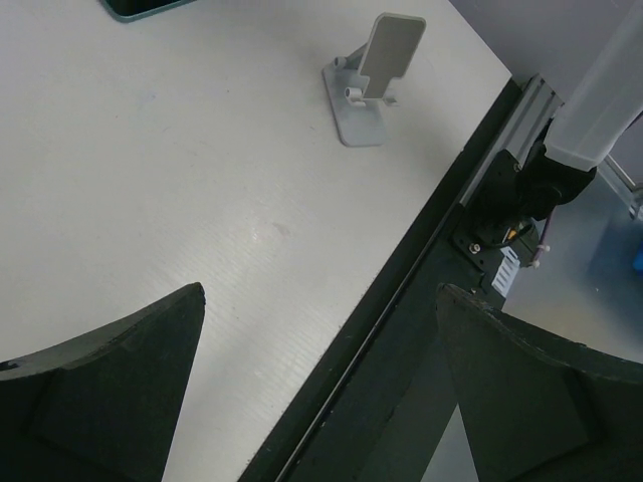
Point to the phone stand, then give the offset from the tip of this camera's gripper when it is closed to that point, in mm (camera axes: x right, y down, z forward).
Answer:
(372,75), offset (55, -206, 283)

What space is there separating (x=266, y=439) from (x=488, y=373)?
310 mm

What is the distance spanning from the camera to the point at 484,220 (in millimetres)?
526

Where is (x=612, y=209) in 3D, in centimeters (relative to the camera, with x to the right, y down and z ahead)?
(50.5, -6.7, 68.2)

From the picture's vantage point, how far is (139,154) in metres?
0.367

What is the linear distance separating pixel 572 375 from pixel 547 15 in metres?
0.738

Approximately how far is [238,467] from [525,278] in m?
0.440

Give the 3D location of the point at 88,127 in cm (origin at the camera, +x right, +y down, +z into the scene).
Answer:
(-21.2, -10.9, 35.3)

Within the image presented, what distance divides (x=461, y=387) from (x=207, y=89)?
0.393 m

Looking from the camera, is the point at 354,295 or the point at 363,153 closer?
the point at 354,295

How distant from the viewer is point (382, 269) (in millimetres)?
457

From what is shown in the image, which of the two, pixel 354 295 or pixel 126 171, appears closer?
pixel 126 171

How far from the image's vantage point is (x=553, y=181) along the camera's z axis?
421 mm

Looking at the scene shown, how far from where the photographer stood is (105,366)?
83 mm

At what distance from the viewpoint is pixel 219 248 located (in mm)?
380

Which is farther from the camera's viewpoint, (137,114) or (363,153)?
(363,153)

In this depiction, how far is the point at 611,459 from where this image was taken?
0.203 feet

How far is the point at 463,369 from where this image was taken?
11.9 centimetres
